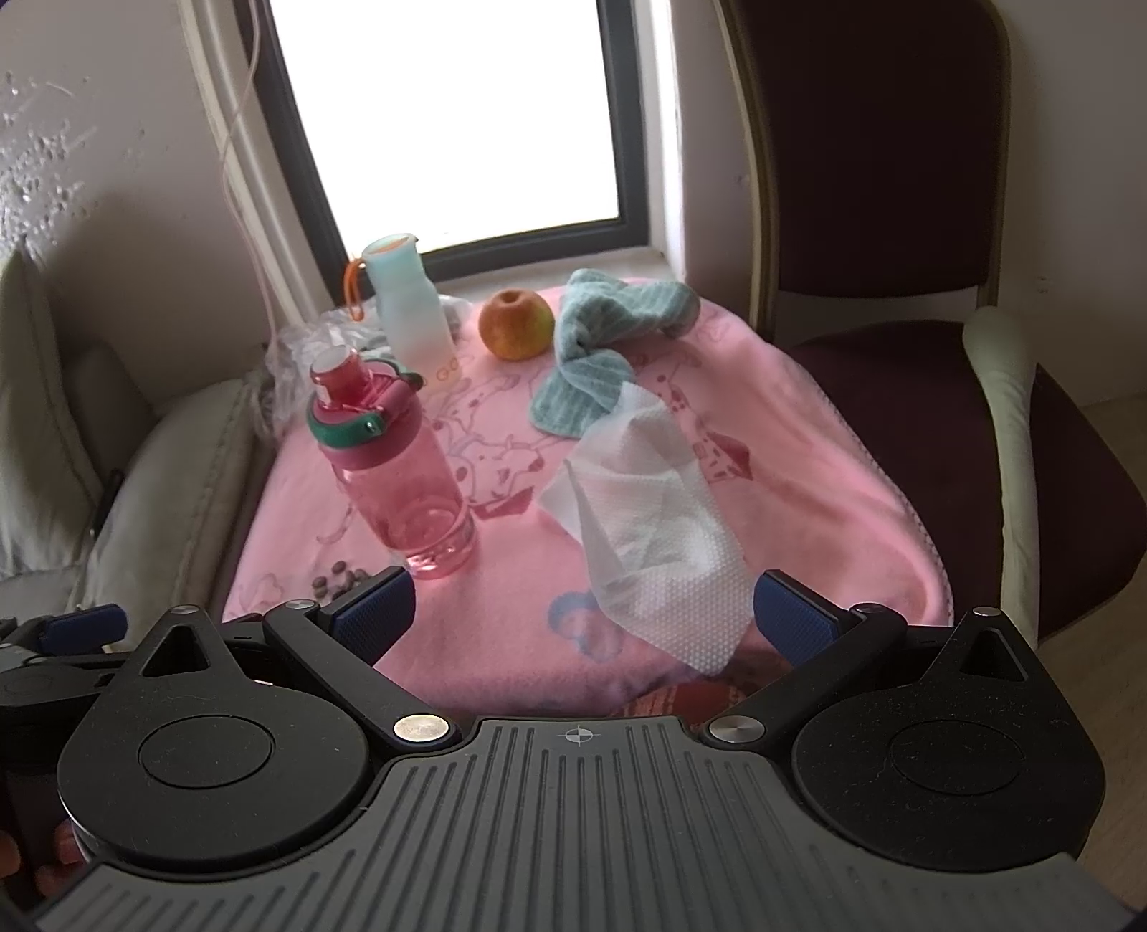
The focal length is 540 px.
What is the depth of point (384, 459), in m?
0.297
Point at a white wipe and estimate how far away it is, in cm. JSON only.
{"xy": [652, 530], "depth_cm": 38.9}
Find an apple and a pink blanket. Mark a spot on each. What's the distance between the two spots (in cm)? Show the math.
Apple: at (517, 322), depth ≈ 53.5 cm
Pink blanket: at (810, 517), depth ≈ 40.1 cm
Offset across the image ≈ 31.0 cm
Depth offset = 53.5 - 40.1 = 13.4 cm
Total distance = √(offset across the image² + depth offset²) = √(31.0² + 13.4²) = 33.8 cm
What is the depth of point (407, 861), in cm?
3.6
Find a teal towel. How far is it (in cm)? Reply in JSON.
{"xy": [600, 371], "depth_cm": 47.6}
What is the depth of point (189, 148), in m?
0.425
